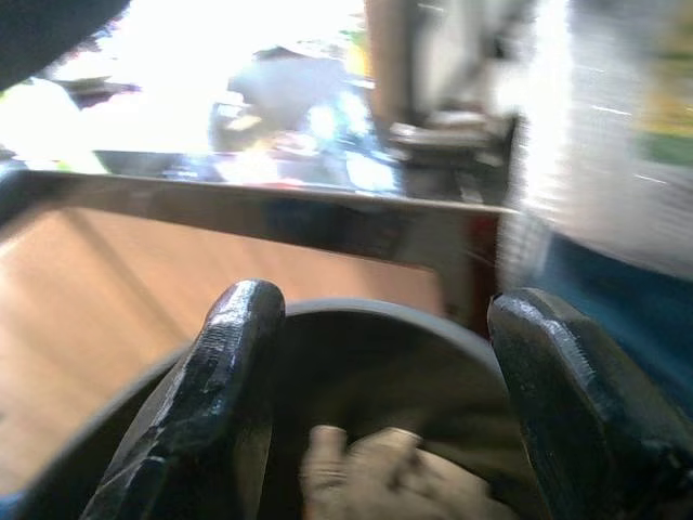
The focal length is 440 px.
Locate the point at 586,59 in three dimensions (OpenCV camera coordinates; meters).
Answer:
(0.095, -0.080, 0.176)

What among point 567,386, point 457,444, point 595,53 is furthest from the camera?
point 457,444

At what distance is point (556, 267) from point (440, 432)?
0.473 feet

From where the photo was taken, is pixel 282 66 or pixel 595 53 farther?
pixel 282 66

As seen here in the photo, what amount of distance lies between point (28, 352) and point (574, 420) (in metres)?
1.255

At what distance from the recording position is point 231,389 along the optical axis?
6.2 cm

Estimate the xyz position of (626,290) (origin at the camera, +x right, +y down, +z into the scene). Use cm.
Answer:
(16.3, 1.9, 25.8)

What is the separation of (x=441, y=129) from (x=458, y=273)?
160mm

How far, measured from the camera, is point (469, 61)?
41.6 centimetres

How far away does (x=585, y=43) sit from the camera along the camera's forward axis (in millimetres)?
173

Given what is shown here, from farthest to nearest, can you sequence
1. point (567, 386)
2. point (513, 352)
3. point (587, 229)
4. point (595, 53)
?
point (587, 229) > point (595, 53) > point (513, 352) > point (567, 386)

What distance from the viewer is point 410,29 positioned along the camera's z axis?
32.8cm

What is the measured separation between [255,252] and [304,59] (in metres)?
0.487

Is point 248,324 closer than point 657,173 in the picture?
Yes

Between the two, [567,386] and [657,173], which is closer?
[567,386]

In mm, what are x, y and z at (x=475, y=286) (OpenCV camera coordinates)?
(139, 32, 486)

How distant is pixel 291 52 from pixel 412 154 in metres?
0.655

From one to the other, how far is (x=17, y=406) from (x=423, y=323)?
1.175m

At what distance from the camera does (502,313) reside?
0.316 ft

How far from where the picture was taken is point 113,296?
109.8cm

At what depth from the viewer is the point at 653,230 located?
0.699ft

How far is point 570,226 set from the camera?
0.251 meters

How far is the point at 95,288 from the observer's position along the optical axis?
1.087 m
